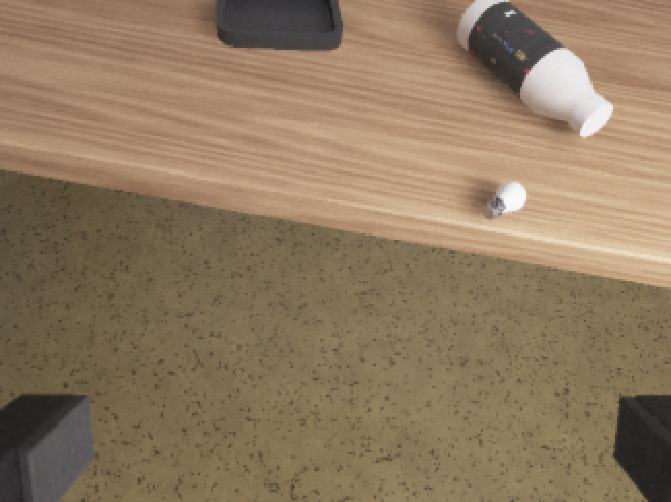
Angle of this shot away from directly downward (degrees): 38 deg
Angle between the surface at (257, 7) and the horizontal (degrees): 2 deg
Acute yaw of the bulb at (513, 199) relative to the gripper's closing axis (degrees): 43 deg
